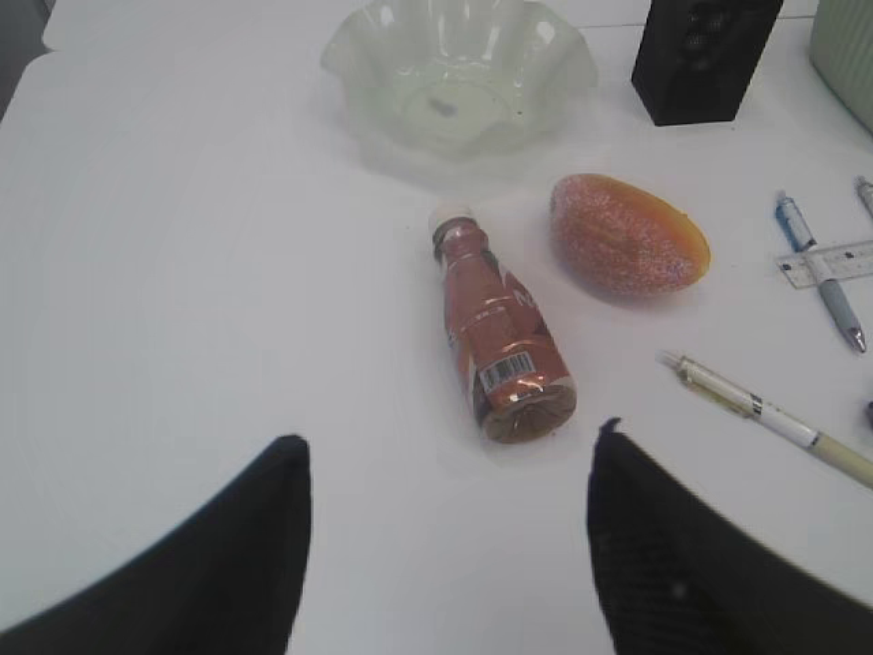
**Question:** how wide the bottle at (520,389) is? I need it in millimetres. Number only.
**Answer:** 53

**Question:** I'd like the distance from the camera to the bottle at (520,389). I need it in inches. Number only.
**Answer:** 13.6

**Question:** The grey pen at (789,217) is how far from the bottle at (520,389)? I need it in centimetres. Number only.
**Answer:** 28.4

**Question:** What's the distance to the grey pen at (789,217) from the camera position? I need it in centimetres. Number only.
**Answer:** 49.7

